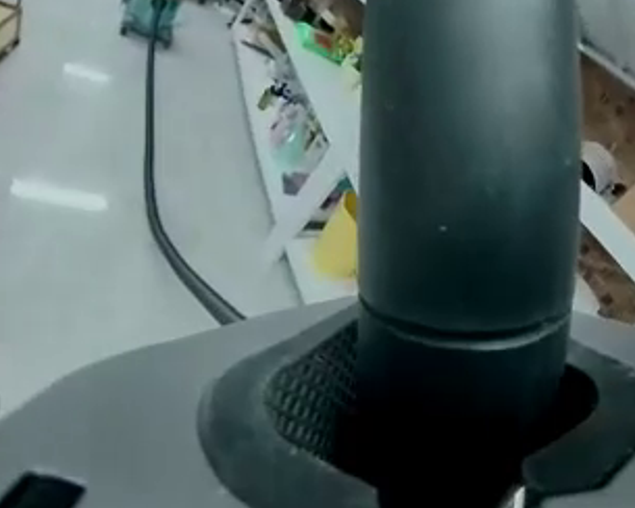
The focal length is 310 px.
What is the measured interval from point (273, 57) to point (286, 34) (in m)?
0.726

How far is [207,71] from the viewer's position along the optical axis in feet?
6.324

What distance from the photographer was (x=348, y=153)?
99.0 cm

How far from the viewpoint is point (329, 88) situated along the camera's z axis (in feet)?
4.153

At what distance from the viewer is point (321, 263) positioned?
1240 millimetres

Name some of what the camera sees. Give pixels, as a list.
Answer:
- dark grey rigid nozzle tube (463,88)

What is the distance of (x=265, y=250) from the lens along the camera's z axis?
1.418m

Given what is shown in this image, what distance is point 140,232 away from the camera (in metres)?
1.177

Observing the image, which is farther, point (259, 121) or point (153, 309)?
point (259, 121)

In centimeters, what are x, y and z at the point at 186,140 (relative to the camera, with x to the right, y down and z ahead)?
(-66.9, -51.3, 153.4)

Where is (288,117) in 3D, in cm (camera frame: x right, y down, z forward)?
(-16.4, -62.7, 144.2)

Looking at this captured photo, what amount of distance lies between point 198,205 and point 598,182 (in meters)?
1.404

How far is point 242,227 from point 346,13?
192.8cm

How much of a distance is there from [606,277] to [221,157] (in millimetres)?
1790

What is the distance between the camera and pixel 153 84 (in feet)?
5.120

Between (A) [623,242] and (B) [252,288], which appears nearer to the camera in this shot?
(A) [623,242]

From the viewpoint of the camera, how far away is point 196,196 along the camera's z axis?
139.8 cm
